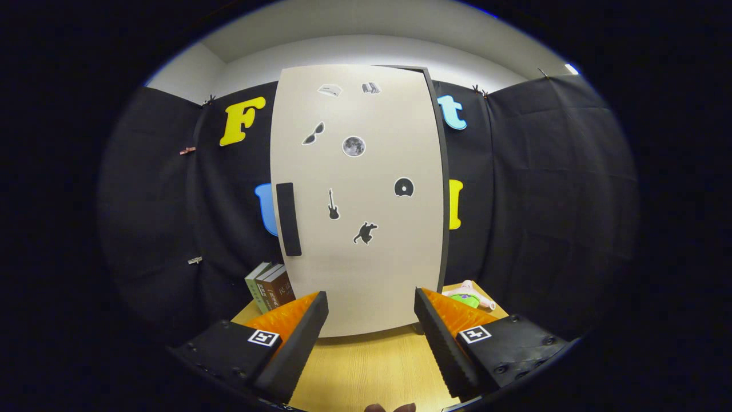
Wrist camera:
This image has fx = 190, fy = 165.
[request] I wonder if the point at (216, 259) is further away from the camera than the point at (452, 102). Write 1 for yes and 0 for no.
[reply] 0
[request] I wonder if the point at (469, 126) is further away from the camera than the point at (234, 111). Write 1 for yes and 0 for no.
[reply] 1
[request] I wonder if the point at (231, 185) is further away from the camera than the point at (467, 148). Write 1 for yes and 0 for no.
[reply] 0
